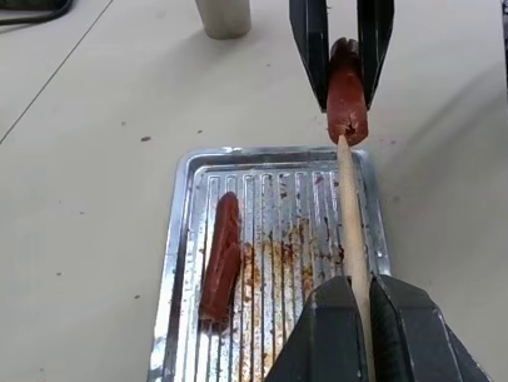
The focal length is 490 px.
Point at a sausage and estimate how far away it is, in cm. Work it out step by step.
Location: (347, 114)
Edge pixels: (328, 91), (363, 91)
Size in pixels = 363 - 328 = 35 px
Real size ≈ 1.3 cm
Depth = focal length · real size / size in pixels = 490 · 1.3 / 35 = 18.2 cm
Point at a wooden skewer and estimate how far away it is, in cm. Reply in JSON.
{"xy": [355, 266], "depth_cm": 10.4}
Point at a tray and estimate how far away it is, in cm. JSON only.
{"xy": [203, 366], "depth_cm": 27.1}
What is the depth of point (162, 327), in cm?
28.0
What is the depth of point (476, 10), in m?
0.479
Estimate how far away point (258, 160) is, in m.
0.360
